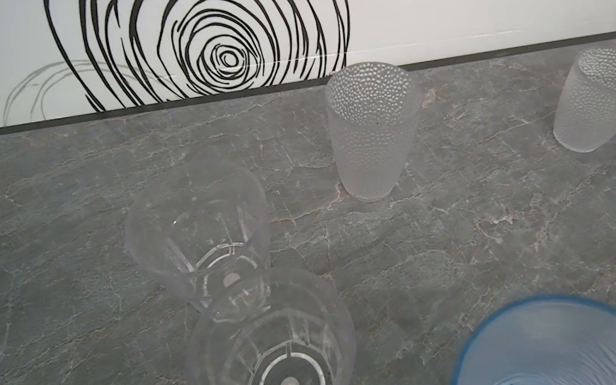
Prompt: Camera-to-point at (182, 95) range?
Response: About 494 millimeters from the camera.

Prompt: Camera-to-point at (292, 59) range?
Response: About 486 millimeters from the camera.

Prompt: Camera-to-point at (23, 23) range?
Response: About 422 millimeters from the camera.

Prompt: Camera-to-point at (391, 317) range?
Response: About 283 millimeters from the camera.

Prompt: Camera-to-point at (419, 304) range?
Response: About 287 millimeters from the camera.

Prompt: Camera-to-point at (417, 272) range?
Response: About 303 millimeters from the camera.

Prompt: camera to the point at (440, 95) distance pls
Response: It's 434 millimeters away.

